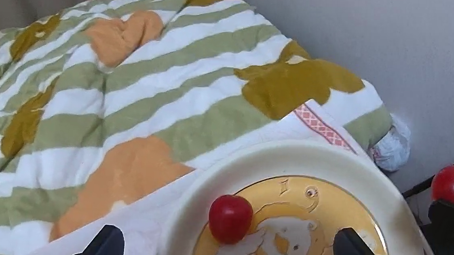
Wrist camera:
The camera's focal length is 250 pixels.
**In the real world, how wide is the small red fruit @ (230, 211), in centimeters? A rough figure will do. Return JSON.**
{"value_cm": 3}

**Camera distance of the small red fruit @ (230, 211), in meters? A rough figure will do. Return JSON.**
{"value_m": 0.16}

